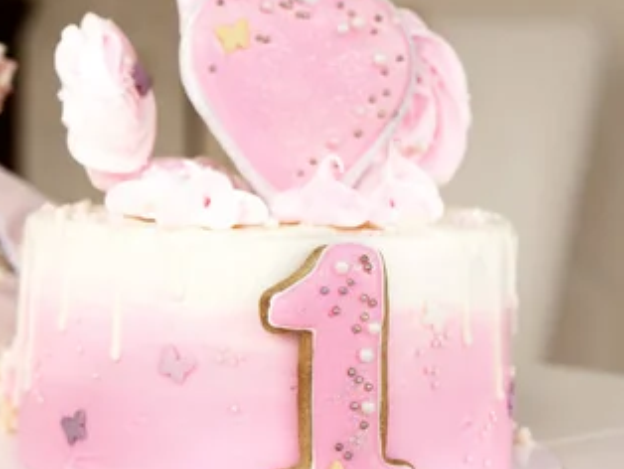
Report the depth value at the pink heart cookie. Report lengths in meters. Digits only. 0.975
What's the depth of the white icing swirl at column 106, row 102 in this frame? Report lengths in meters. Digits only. 0.968
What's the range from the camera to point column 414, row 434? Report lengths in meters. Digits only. 0.951
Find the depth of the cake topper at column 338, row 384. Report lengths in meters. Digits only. 0.934
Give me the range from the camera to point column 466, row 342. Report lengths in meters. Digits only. 0.961
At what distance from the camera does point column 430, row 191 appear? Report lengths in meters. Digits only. 0.971
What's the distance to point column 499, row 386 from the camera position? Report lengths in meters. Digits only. 0.982
